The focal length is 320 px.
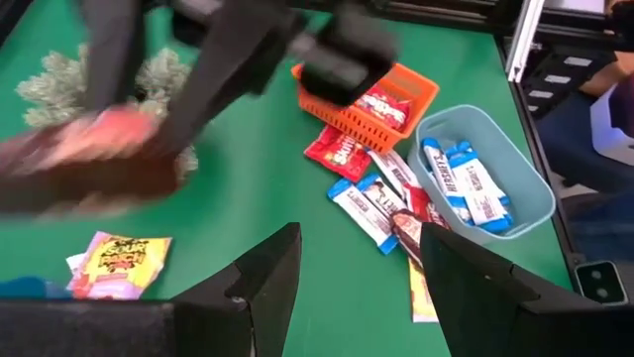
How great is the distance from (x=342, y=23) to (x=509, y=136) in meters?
0.404

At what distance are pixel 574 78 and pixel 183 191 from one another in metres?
0.721

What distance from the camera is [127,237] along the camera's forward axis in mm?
326

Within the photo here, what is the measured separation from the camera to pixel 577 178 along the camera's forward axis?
2.861ft

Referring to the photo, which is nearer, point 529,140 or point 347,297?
point 347,297

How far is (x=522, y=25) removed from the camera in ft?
1.576

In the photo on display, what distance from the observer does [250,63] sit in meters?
0.132

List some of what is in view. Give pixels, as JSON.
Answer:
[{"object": "held bar", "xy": [89, 164]}]

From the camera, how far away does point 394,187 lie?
0.384 m

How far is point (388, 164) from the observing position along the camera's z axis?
39.2cm

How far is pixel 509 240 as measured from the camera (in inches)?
14.80

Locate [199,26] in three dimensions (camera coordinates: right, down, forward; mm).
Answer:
(-59, -76, 157)

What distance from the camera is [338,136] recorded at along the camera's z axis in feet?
1.326

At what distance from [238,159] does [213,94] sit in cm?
26.8

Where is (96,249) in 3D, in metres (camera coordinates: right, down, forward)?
(-0.208, 0.063, 0.295)

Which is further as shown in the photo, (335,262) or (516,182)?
(516,182)

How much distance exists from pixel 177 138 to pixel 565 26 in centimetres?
71.8

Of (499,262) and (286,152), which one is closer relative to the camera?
(499,262)
